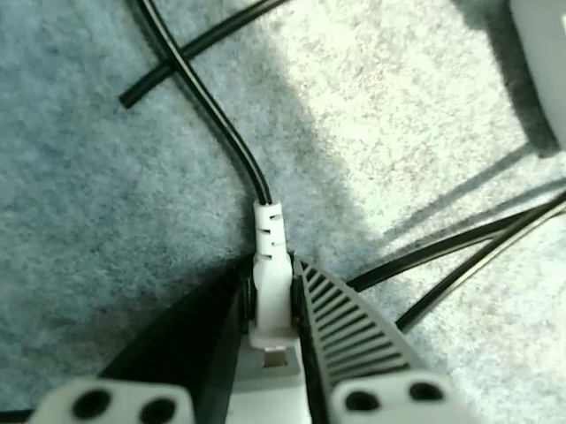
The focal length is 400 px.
how about the carpet located at x=80, y=203, is it farther than 250 millimetres from the camera
Return a boolean. False
The plug located at x=272, y=292: more than 200 millimetres from the lens or not? Return a boolean. False
For this image, is the point at x=557, y=28 less than 130 millimetres away from the camera? Return a boolean. True
What's the depth to the point at x=502, y=119? Approx. 119 millimetres
What's the camera's distance to the point at x=322, y=240? Approx. 126 millimetres
What's the length of the vector from the plug located at x=272, y=292 to the carpet located at x=80, y=203? Approx. 61 millimetres
Relative to the camera, is the point at x=61, y=352 nearer than the point at x=128, y=79? Return a boolean. False
what depth is the point at x=219, y=94 at Approx. 108 millimetres
